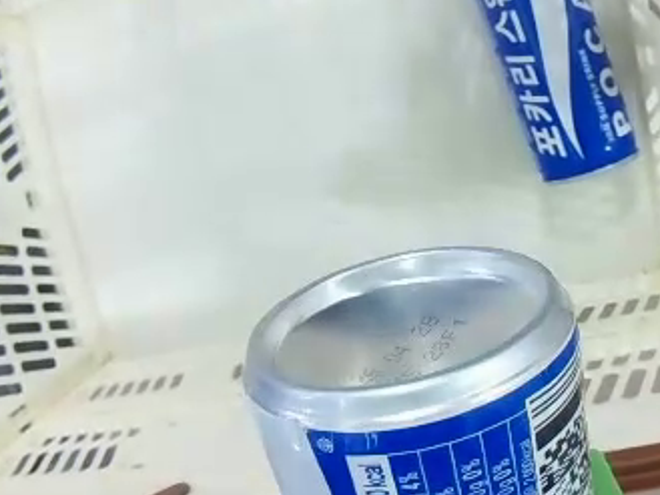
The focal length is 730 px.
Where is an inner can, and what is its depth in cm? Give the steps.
Location: (550, 41)
Edge pixels: (500, 61), (598, 24)
Size in the image = √((598 - 500)² + (61 - 24)²) = 105 px
True size ≈ 5.0 cm
Distance from the camera = focal length · true size / size in the image = 730 · 5.0 / 105 = 34.8 cm
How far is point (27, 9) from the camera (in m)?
0.378
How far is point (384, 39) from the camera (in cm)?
37.7
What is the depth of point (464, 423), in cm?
9.1
